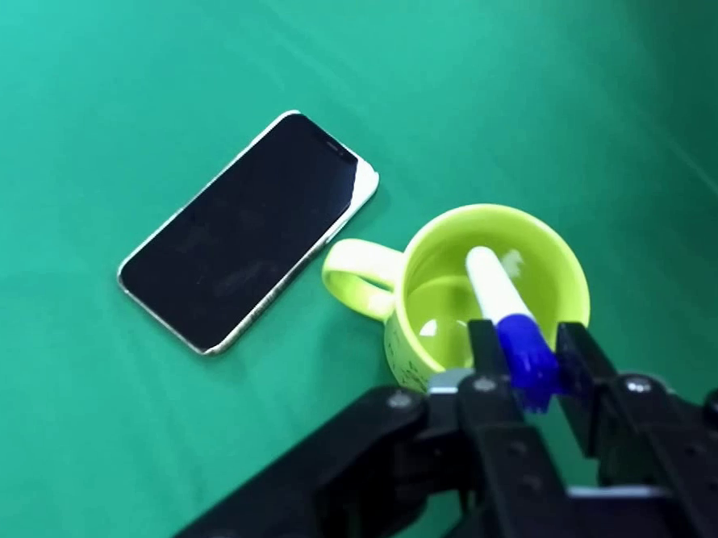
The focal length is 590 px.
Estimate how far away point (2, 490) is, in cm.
29.1
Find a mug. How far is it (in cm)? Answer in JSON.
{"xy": [404, 287], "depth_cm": 25.2}
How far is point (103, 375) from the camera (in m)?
0.312
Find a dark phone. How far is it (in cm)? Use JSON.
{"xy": [210, 269], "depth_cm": 33.0}
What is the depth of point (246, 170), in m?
0.349
